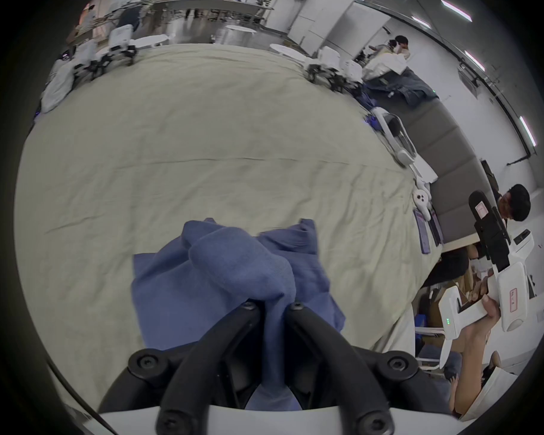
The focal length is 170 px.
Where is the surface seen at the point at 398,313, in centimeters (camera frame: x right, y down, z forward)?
(30.0, 22.7, 28.2)

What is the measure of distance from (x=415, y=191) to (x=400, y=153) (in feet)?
0.53

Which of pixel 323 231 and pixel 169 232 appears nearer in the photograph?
pixel 169 232

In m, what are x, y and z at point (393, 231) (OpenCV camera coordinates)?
(0.316, 0.035, 0.367)

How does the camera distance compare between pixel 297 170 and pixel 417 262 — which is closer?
pixel 297 170

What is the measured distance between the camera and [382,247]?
1.076ft

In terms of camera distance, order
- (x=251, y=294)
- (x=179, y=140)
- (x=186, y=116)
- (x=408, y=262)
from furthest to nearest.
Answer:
(x=408, y=262), (x=186, y=116), (x=179, y=140), (x=251, y=294)

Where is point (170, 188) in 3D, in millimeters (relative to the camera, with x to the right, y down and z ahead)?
(-144, -42, 210)

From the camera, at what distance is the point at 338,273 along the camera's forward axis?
0.26 m

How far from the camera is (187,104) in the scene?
278 millimetres

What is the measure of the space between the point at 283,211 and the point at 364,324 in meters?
0.26

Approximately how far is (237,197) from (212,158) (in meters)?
0.08

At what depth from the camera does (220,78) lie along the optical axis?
354 millimetres

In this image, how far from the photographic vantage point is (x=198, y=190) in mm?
226

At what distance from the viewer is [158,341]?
4.72 inches

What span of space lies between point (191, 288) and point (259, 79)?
0.57 meters

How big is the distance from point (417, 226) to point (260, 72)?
2.485 ft

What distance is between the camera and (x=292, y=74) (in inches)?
20.34

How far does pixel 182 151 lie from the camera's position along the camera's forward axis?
0.780 feet

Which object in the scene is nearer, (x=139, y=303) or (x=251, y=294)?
(x=251, y=294)

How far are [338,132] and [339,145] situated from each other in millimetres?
68

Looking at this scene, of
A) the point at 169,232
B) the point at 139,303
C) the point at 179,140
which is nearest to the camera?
the point at 139,303

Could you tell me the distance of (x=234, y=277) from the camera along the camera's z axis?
0.10 m
